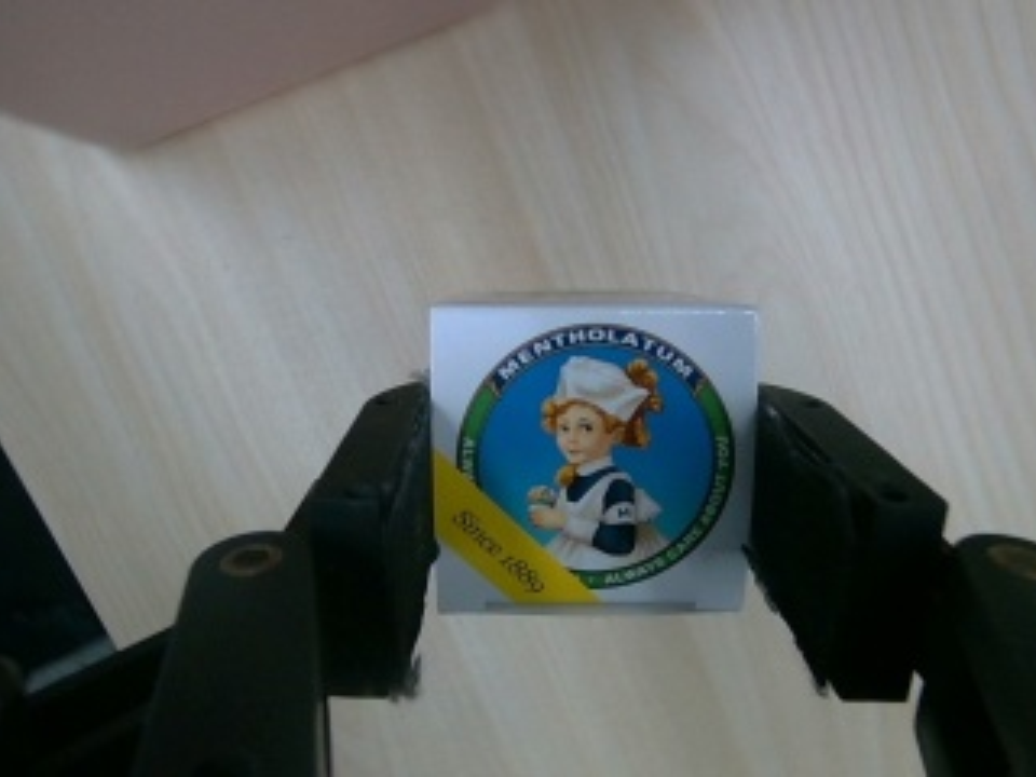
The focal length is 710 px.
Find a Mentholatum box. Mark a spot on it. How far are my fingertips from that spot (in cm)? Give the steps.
Where the fingertips would meet: at (582, 429), depth ≈ 11.2 cm
Mentholatum box: at (590, 386), depth ≈ 8.9 cm
Ahead = object depth − fingertip depth = 8.9 − 11.2 = -2.3 cm
Right of the fingertips ≈ -0.1 cm
Down from the fingertips ≈ -0.7 cm
Total distance = √(ahead² + right² + down²) = √((-2.3)² + (-0.1)² + (-0.7)²) = 2.4 cm
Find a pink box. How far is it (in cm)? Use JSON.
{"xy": [114, 72], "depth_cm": 16.7}
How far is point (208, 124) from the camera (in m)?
0.222
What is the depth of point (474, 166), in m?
0.229
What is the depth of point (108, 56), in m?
0.159
